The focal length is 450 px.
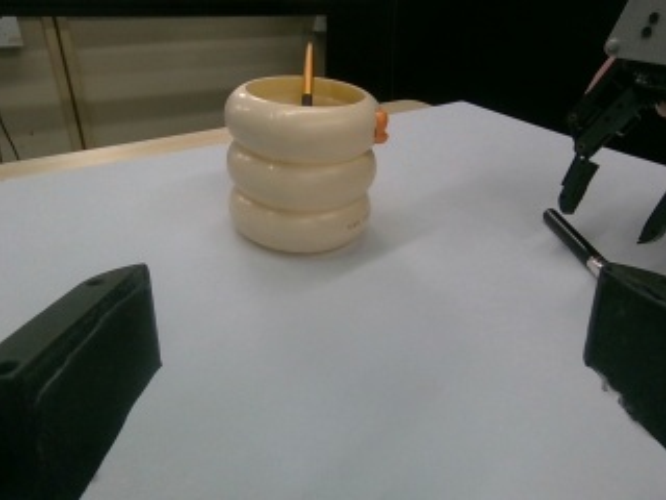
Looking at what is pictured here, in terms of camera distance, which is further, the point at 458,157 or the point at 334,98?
the point at 458,157

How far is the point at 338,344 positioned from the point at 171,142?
0.38m

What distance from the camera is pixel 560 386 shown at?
228 millimetres

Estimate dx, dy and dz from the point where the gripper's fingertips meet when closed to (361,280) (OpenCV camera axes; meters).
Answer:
(0.010, 0.012, 0.177)

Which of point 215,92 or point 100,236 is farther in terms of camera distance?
point 215,92

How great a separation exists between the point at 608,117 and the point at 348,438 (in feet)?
0.89

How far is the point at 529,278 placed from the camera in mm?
308

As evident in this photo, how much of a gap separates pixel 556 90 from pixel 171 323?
1.10 m

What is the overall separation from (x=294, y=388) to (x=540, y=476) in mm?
111

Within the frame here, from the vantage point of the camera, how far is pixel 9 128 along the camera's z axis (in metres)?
1.23

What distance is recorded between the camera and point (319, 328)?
0.25 meters

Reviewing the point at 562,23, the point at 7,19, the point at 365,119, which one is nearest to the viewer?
the point at 365,119

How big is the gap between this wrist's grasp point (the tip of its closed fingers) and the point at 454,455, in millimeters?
119

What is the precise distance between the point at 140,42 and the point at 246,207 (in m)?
1.36

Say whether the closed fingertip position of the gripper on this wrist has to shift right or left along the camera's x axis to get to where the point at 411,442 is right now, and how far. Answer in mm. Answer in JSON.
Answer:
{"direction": "right", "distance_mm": 26}

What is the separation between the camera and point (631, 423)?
21.2 cm

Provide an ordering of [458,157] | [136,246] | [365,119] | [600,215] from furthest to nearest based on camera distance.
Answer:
[458,157] → [600,215] → [136,246] → [365,119]

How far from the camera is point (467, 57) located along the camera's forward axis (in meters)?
1.26

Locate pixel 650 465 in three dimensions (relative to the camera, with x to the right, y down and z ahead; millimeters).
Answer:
(136, 92, 195)

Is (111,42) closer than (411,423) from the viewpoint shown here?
No

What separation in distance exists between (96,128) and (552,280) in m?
1.48

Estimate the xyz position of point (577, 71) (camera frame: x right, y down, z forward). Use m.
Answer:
(0.546, -0.398, 1.012)

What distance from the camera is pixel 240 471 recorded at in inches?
6.97

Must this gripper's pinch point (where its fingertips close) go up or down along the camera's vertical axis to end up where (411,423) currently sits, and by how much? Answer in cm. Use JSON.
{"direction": "down", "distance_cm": 7.0}

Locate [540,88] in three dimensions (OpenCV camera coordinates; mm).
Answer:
(502, -392, 1100)

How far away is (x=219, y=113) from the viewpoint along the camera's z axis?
66.25 inches

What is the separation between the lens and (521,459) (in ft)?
0.63
